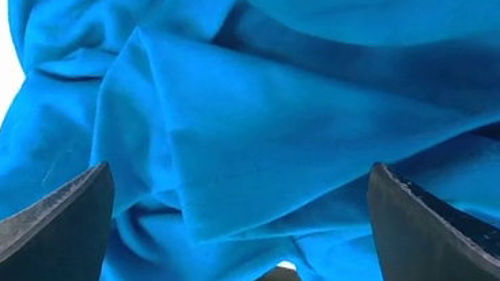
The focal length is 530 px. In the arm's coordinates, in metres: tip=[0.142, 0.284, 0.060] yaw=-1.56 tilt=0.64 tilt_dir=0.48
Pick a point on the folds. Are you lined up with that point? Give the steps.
Folds: at (235, 186)
Going straight down, the gripper lands at: (260, 153)
Error right in the picture ~ -0.006 m
Error up in the picture ~ -0.010 m
Picture right, in the arm's axes = (cos(yaw), sin(yaw)) = (cos(-1.56), sin(-1.56)) = (0.011, -1.000)
Picture up, in the arm's axes = (-sin(yaw), cos(yaw)) = (1.000, 0.011)
Move = error right * picture right + error up * picture up = -0.006 * (0.011, -1.000) + (-0.010) * (1.000, 0.011) = (-0.010, 0.006) m
Goal = tip + move = (0.142, 0.284) + (-0.010, 0.006) = (0.132, 0.290) m
Distance to move = sqrt((-0.010)**2 + 0.006**2) = 0.012 m
Lined up (within 0.02 m)? 0.012 < 0.02, so yes
